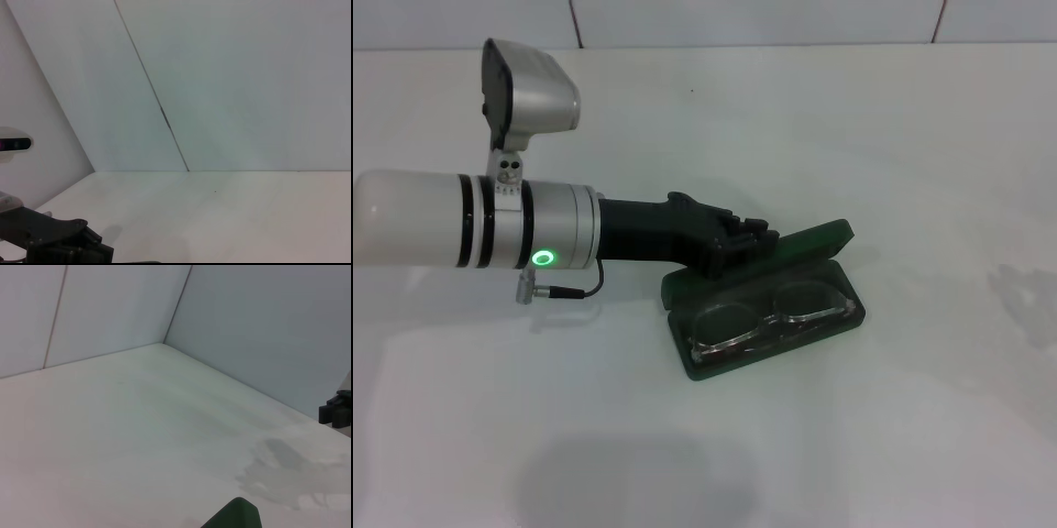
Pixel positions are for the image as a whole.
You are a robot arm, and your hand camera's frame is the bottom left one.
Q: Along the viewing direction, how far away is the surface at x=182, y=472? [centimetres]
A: About 36.8 centimetres from the camera.
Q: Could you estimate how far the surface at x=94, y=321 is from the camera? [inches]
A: Its depth is about 19.5 inches.
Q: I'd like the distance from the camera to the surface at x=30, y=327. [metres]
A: About 0.391 metres.
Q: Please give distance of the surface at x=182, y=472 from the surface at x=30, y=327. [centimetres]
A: Roughly 24.2 centimetres.
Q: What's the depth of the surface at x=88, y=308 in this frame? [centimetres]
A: It's about 46.9 centimetres away.
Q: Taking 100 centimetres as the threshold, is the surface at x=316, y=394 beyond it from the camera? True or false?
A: False
